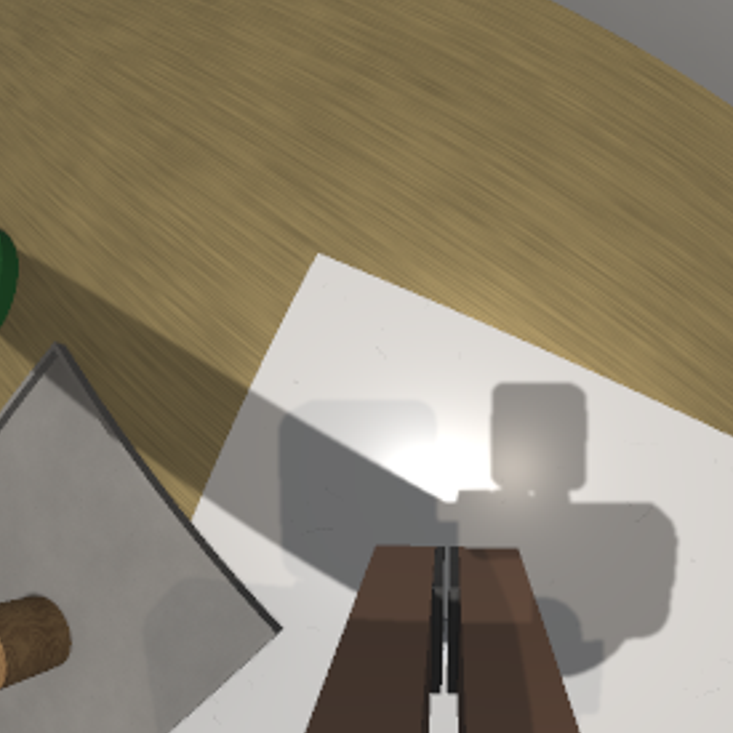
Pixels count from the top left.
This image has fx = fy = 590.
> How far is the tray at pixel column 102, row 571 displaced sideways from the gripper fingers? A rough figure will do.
left 19 centimetres
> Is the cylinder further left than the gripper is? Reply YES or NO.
YES
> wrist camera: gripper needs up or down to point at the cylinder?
down
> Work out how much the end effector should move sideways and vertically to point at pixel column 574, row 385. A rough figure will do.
right 6 centimetres / up 4 centimetres
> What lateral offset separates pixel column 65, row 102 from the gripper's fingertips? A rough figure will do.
left 28 centimetres
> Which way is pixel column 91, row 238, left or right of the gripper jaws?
left
